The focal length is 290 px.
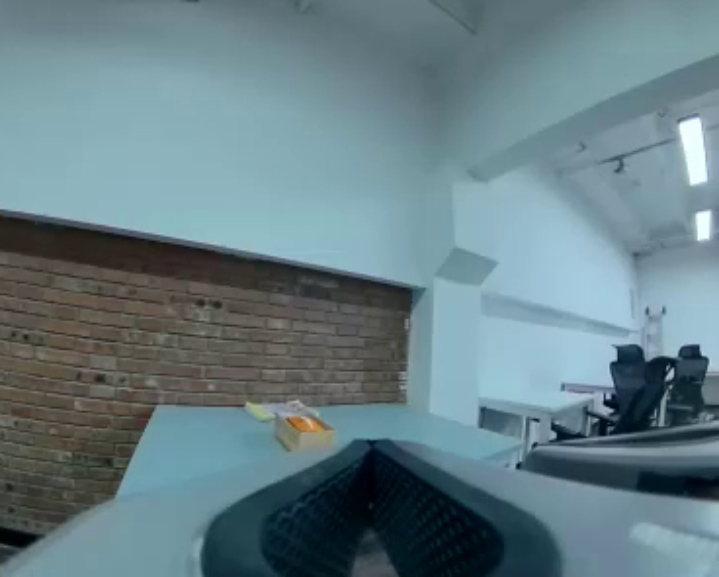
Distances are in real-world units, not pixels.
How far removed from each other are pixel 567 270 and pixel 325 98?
284.8 centimetres

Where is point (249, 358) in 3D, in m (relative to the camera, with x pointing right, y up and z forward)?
(-0.495, -0.312, 1.260)

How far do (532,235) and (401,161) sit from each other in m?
1.530

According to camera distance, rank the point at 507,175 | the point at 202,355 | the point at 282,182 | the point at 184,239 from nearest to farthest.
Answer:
1. the point at 184,239
2. the point at 202,355
3. the point at 282,182
4. the point at 507,175

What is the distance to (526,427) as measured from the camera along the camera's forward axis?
2.195m

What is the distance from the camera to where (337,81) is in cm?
152.1

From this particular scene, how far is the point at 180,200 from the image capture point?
1.063m

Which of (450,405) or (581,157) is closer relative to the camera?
(450,405)

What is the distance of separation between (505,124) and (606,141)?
6.286 ft

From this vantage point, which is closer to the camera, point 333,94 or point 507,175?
point 333,94

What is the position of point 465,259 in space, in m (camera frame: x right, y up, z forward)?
(0.597, 0.168, 1.592)

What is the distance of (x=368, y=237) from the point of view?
1.495 metres

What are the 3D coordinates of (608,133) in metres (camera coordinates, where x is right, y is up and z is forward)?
(2.371, 1.518, 2.128)

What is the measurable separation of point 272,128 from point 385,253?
839mm

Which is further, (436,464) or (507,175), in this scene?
(507,175)

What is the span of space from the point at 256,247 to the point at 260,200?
0.213m

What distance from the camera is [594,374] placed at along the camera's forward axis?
3.241 meters

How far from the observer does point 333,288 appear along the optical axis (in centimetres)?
151.3

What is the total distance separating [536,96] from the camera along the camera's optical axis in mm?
1266

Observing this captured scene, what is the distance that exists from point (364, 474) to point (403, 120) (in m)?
2.039

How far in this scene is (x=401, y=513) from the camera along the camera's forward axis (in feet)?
0.268

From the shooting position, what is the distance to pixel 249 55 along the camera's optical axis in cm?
125.9

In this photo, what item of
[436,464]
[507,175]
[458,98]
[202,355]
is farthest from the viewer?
[507,175]
